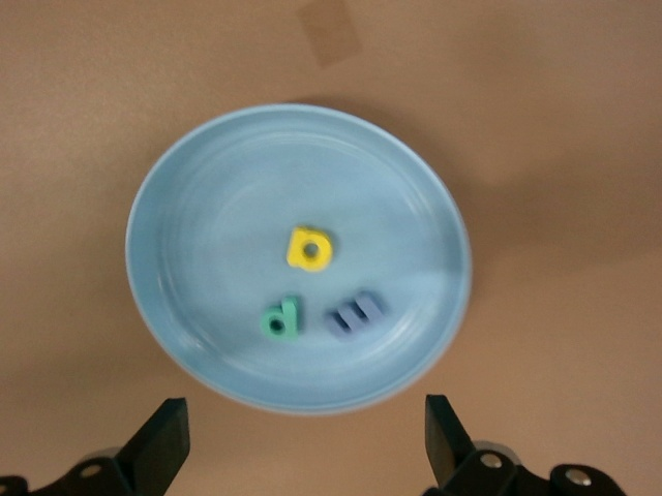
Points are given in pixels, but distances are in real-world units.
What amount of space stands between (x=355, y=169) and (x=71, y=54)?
0.16 metres

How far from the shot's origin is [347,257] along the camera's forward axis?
248mm

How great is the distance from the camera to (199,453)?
1.086ft

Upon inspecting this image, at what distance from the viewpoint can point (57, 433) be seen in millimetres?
330

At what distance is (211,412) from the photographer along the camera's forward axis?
312 millimetres

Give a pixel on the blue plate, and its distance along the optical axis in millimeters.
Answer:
(207, 226), 243 millimeters

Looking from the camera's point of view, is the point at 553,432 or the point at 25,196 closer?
the point at 25,196

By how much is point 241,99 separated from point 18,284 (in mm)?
205

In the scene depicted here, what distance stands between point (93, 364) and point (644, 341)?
0.39m

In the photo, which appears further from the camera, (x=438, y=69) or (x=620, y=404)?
(x=620, y=404)

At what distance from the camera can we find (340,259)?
0.25 meters

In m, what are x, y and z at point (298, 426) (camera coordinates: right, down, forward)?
(-0.028, 0.136, 0.312)

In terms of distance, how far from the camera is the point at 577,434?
301 mm

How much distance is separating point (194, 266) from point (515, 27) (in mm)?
221

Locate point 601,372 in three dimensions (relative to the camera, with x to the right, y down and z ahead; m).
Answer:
(0.186, 0.084, 0.276)

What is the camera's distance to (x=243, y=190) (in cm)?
23.4

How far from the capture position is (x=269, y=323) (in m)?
0.26

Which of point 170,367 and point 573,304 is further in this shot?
point 170,367
